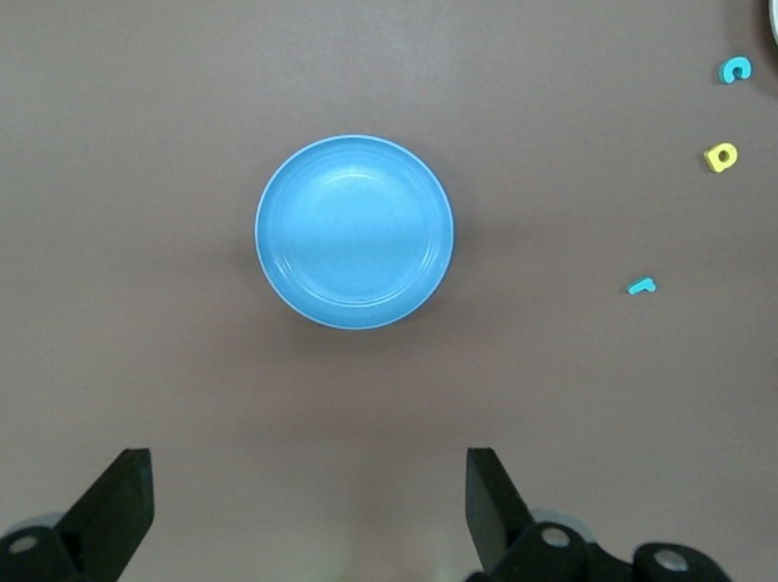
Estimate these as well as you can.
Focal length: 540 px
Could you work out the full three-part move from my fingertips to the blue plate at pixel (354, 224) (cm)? 2.0 centimetres right / 6.2 centimetres up / 38.9 centimetres forward.
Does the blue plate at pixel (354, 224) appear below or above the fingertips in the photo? Above.
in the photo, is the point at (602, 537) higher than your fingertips No.
